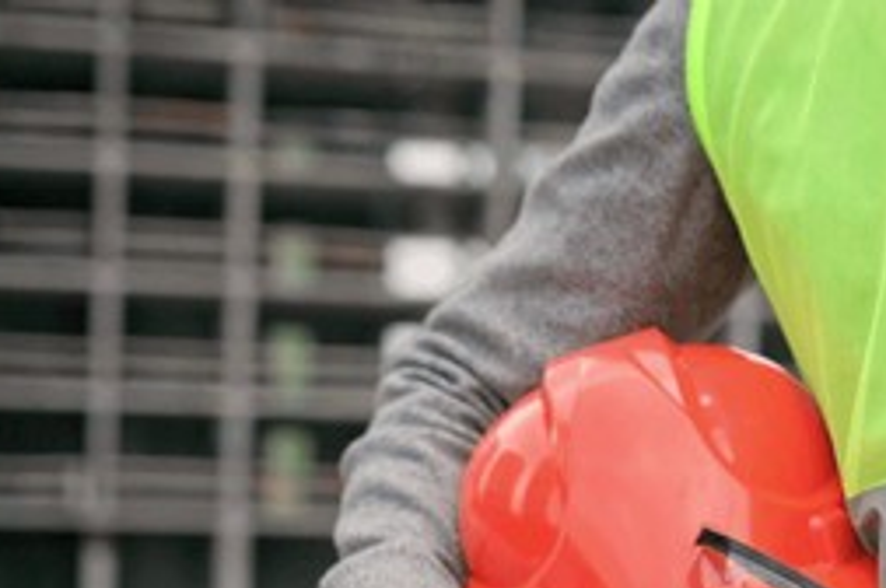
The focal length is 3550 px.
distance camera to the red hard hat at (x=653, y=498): 1.97m
